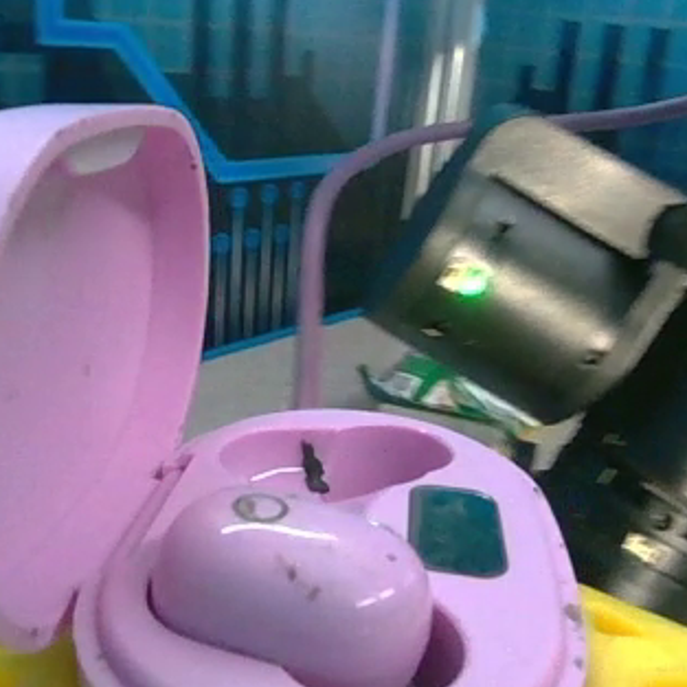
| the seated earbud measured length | 2cm |
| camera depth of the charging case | 7cm |
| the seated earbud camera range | 6cm |
